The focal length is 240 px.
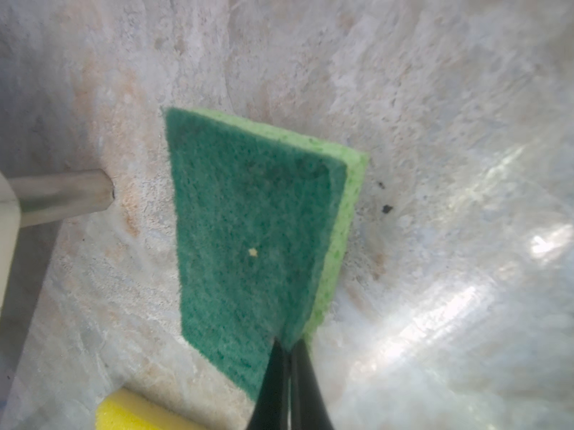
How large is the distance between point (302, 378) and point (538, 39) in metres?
0.12

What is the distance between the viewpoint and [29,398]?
0.28m

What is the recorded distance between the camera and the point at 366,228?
10.6 cm

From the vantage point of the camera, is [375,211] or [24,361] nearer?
[375,211]

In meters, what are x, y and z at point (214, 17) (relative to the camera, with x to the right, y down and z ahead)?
(-0.033, -0.084, 0.109)

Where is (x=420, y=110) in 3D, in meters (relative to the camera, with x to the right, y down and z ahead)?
(0.050, -0.037, 0.090)

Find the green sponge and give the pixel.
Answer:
(254, 223)

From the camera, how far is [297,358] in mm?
79

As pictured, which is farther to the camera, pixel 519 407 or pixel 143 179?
pixel 143 179

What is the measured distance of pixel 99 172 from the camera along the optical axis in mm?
153

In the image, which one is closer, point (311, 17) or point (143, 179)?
point (311, 17)

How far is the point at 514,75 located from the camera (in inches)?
3.10

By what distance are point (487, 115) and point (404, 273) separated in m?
0.06

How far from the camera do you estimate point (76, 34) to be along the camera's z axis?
0.457ft

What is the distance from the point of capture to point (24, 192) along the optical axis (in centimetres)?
11.7

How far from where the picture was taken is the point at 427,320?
4.16 inches

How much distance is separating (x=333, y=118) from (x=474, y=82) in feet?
0.16

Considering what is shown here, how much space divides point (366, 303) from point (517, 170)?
76mm
